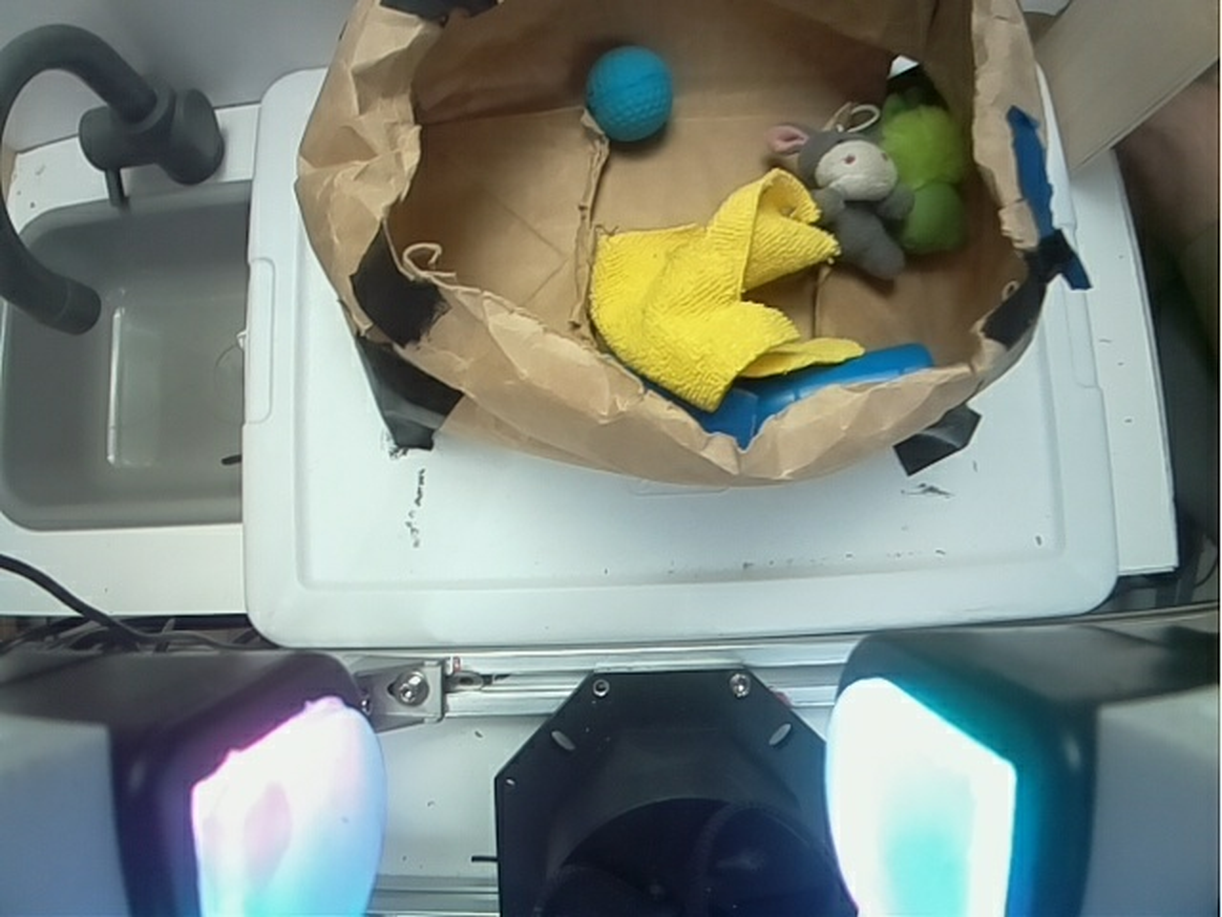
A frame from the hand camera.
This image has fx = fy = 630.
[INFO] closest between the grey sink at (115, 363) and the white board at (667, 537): The white board.
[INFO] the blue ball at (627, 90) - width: 39 mm.
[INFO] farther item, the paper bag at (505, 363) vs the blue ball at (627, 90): The blue ball.
